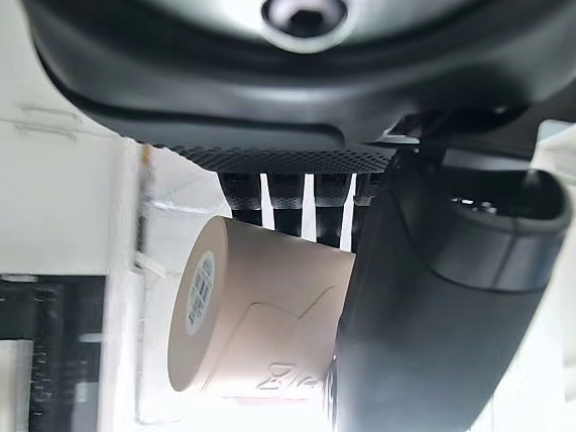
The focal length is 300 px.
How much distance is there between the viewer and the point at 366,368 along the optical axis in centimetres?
6.8

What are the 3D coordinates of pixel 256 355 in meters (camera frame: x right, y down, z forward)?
(-0.010, 0.043, 0.093)

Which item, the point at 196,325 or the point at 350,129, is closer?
the point at 350,129

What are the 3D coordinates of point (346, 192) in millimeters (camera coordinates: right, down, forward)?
(27, -11, 141)

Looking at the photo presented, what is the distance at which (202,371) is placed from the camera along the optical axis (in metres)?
0.09

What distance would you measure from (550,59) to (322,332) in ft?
0.28

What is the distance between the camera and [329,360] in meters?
0.10

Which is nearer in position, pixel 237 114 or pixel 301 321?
pixel 237 114

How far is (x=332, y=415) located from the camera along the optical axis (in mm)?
82

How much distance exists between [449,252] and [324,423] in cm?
7.3

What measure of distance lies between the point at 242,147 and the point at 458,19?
4.5cm

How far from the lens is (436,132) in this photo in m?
0.05

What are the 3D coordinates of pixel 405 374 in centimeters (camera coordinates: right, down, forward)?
(2.6, 3.5, 6.4)

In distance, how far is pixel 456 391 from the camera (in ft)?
0.20

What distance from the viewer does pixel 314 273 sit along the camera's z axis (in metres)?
0.10

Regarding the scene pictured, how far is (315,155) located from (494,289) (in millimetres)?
49

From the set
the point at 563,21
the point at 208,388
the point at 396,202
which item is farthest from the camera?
the point at 208,388

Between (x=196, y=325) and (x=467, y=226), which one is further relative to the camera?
(x=196, y=325)

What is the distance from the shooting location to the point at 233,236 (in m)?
0.10

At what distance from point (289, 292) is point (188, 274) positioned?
0.05m

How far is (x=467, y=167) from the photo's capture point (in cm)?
5.2

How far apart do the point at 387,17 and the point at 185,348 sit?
105mm

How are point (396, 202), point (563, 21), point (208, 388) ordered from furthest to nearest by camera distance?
point (208, 388), point (396, 202), point (563, 21)
